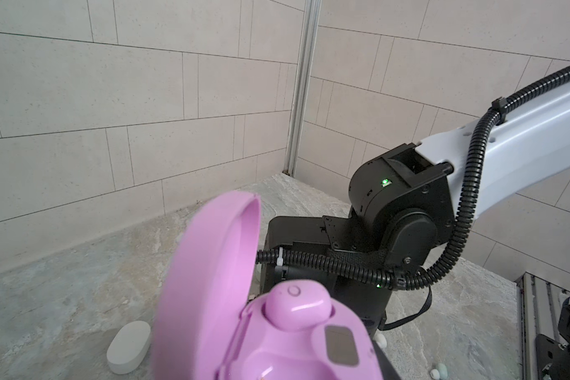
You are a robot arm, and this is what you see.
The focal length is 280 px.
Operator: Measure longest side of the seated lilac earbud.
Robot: ~0.020m
